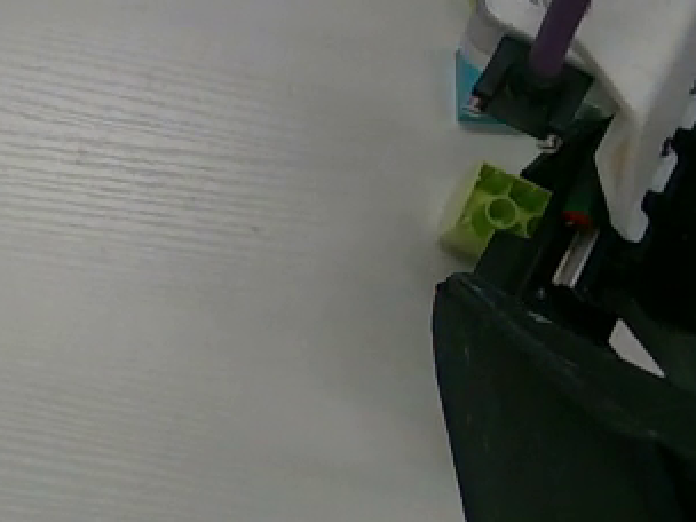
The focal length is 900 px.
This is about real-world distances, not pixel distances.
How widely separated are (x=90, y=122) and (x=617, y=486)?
0.300m

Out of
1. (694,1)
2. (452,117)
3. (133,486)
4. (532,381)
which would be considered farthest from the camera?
(452,117)

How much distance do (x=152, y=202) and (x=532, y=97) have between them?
181 mm

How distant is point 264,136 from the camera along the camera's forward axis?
0.363 meters

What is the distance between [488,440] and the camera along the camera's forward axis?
12.5 cm

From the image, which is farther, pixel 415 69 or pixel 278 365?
pixel 415 69

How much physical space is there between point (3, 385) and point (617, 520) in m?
0.282

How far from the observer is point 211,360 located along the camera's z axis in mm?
343

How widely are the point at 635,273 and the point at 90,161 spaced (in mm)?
207

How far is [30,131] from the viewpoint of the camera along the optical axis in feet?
1.124

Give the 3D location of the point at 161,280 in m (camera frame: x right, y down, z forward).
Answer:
(-0.073, 0.008, 0.344)

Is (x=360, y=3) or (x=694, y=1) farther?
(x=360, y=3)

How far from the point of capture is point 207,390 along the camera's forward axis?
1.118 feet

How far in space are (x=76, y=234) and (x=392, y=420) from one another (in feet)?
0.463

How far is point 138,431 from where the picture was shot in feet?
1.092

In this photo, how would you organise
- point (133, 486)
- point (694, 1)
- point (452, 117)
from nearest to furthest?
point (694, 1)
point (133, 486)
point (452, 117)

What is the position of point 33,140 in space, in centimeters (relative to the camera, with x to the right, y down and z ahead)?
(-12.6, -4.8, 34.2)

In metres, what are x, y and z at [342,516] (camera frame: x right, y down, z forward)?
(-0.003, 0.094, 0.344)

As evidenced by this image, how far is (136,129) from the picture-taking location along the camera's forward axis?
35.2 cm

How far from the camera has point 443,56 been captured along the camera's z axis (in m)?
0.386

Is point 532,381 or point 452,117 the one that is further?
point 452,117

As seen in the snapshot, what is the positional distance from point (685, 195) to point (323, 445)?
0.538 feet

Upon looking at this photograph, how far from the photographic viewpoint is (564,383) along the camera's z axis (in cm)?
10.1
